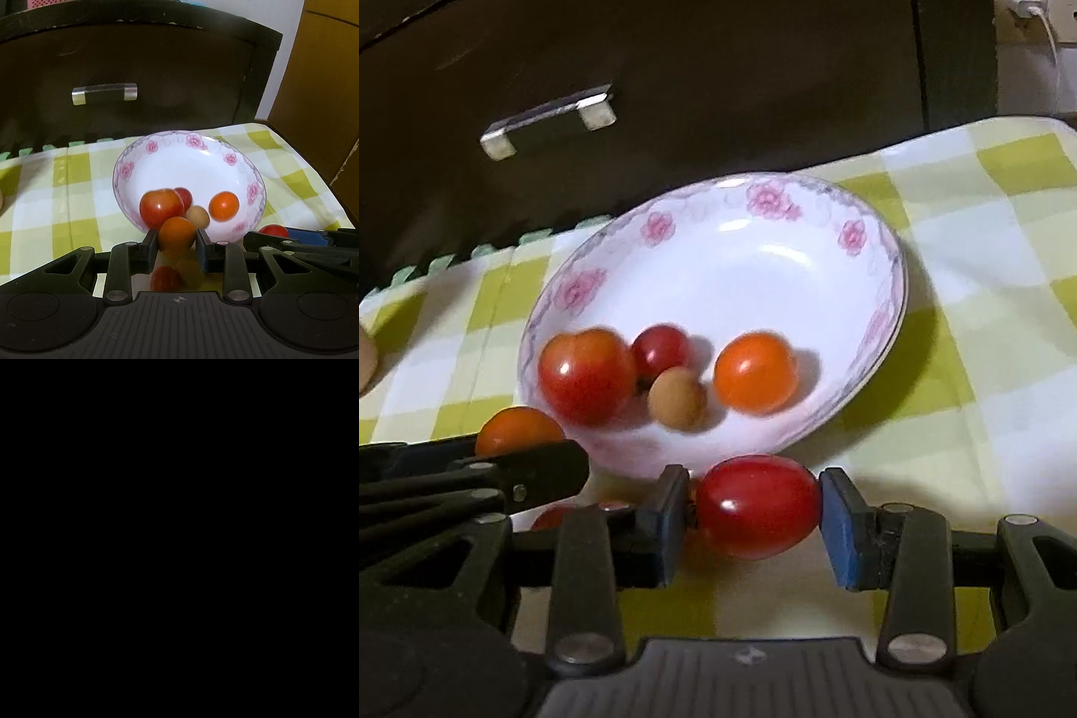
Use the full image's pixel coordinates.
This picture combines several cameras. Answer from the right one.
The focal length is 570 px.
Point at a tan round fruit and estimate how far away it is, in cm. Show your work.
Location: (676, 398)
Opposite edges: (674, 429), (680, 367)
Apparent size = √((680 - 674)² + (429 - 367)²) = 62 px
Actual size ≈ 2.6 cm
Depth = focal length × actual size / apparent size = 570 × 2.6 / 62 = 23.9 cm
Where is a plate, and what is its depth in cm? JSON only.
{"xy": [732, 284], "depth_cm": 29.2}
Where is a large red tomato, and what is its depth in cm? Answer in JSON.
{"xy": [586, 375], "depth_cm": 22.1}
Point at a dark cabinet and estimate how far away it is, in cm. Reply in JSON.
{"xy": [670, 33], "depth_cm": 28.6}
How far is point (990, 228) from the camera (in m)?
0.27
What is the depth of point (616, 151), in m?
0.34
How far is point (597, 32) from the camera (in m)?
0.28
